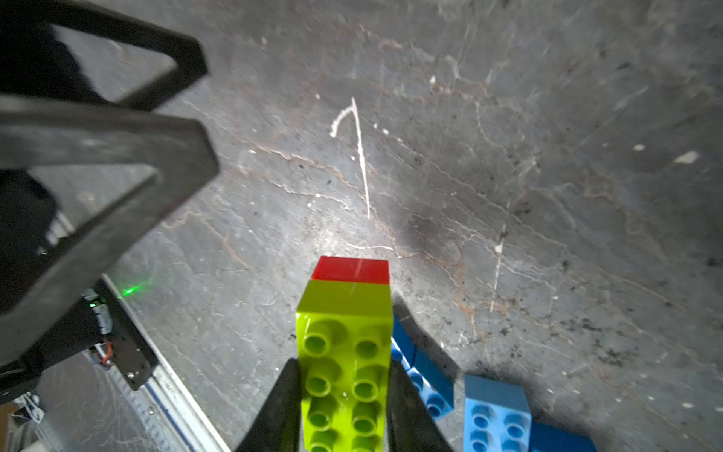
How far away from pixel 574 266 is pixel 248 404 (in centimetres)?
28.7

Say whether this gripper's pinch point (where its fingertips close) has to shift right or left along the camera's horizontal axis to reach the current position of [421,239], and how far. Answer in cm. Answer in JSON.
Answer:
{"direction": "right", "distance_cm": 4.4}

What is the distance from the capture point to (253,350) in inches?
9.19

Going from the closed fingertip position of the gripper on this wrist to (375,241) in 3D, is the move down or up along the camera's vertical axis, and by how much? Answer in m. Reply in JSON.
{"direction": "up", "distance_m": 0.042}

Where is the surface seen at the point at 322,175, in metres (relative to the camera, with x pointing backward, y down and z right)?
(-0.173, -0.033, -0.018)

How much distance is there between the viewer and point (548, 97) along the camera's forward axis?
0.396 feet

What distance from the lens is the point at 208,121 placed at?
0.663 feet

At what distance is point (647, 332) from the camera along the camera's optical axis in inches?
4.87

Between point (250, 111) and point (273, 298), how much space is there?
0.138 metres

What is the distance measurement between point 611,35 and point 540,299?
11.8 cm

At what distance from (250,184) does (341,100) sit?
0.093 meters

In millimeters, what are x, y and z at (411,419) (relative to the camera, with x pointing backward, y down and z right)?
(-65, 47, 16)

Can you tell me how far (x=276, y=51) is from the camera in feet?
0.553

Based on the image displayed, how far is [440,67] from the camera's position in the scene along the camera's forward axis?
0.444ft

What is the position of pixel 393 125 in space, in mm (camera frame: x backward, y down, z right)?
(-150, -56, 26)

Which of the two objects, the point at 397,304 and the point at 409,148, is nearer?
the point at 409,148

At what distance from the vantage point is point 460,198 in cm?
14.4

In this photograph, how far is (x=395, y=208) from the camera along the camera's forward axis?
15.9cm

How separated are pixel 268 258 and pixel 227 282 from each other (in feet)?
0.186

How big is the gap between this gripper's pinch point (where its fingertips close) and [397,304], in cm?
8.2

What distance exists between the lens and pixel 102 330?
1.002 feet

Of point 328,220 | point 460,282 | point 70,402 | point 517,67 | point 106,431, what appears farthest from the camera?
point 70,402

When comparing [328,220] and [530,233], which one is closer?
[530,233]

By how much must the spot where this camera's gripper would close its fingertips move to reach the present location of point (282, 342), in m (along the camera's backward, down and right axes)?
(-0.122, 0.042, -0.058)

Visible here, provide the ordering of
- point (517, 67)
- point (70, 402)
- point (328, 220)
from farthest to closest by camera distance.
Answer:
1. point (70, 402)
2. point (328, 220)
3. point (517, 67)

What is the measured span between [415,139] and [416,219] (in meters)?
0.044

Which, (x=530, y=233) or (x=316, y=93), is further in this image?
(x=316, y=93)
